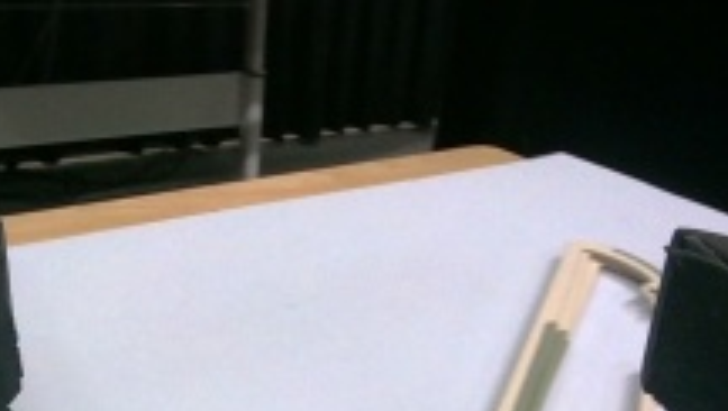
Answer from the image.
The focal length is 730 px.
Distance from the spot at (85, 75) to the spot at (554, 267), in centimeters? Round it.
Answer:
181 centimeters
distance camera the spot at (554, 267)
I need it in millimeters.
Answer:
537 millimeters
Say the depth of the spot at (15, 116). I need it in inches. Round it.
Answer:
67 inches
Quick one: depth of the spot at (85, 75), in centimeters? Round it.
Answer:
203 centimeters
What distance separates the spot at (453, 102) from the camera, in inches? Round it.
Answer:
69 inches
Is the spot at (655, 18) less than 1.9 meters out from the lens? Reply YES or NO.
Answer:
YES
